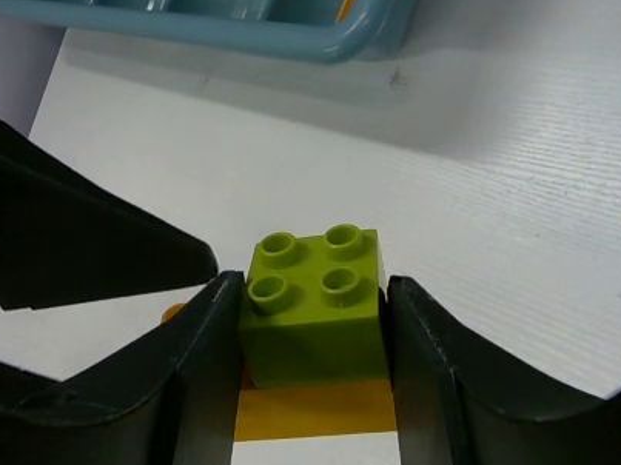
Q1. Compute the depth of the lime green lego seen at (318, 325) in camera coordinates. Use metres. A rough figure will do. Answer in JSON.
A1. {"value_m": 0.13}

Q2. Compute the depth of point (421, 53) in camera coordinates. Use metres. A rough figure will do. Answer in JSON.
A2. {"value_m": 0.37}

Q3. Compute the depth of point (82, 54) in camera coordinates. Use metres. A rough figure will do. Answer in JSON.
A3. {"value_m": 0.65}

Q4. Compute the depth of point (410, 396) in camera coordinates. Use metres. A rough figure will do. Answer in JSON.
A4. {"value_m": 0.11}

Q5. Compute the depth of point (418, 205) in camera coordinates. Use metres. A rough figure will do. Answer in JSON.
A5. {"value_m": 0.36}

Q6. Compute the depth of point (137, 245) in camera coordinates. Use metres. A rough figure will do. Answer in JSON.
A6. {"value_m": 0.19}

